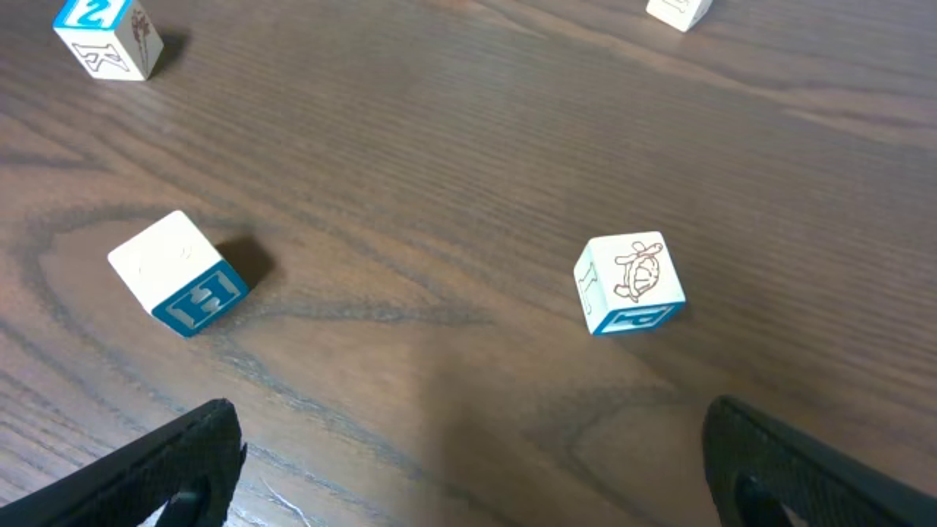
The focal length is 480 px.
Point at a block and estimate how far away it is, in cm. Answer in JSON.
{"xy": [186, 286], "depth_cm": 16.7}
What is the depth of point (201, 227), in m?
0.21
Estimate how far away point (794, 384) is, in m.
0.19
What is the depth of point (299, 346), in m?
0.19
